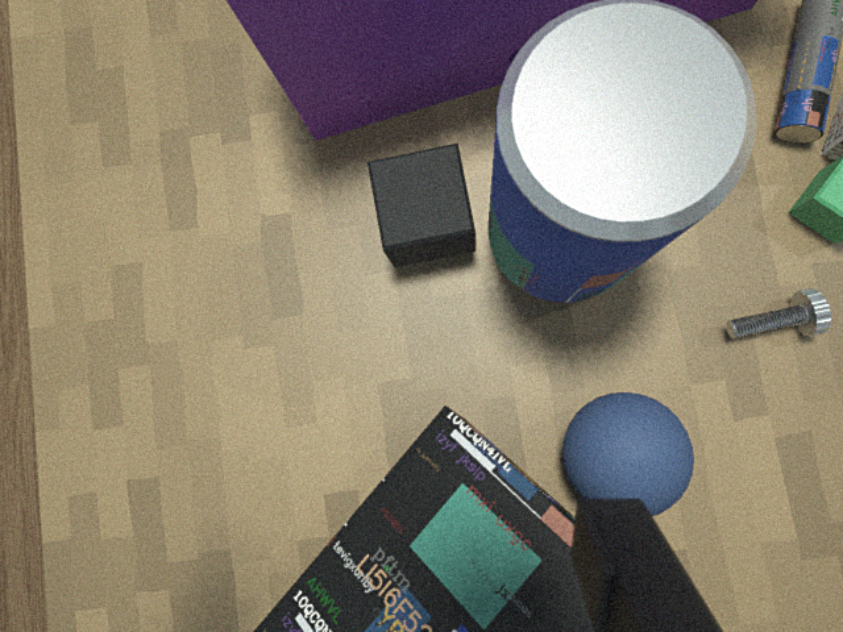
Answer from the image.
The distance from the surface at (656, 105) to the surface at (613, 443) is 0.118 m.
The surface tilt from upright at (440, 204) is 90°.
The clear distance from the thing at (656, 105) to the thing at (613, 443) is 0.040 m.
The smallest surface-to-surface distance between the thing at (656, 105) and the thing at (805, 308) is 0.045 m.
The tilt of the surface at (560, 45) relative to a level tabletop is 0°.
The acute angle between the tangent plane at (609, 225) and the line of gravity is 46°.
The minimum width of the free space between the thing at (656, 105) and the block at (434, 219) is 0.007 m.
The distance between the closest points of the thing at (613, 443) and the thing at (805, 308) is 0.044 m.
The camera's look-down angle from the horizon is 82°.
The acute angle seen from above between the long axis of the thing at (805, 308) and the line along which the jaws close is 13°.
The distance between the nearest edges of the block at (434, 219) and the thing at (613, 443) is 0.080 m.
